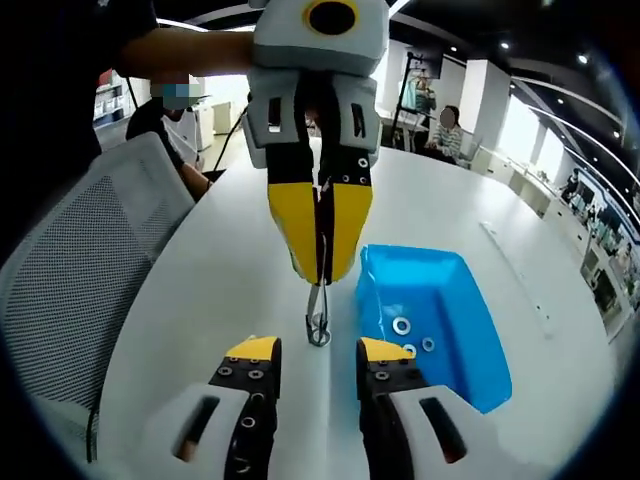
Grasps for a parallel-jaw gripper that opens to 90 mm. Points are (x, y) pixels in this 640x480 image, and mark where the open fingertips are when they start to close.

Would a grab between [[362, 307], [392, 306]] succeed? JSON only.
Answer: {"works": false, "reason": "misses"}

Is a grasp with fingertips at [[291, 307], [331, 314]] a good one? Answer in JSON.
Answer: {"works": true}

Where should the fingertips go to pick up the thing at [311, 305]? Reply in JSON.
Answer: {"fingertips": [[292, 304], [332, 311]]}

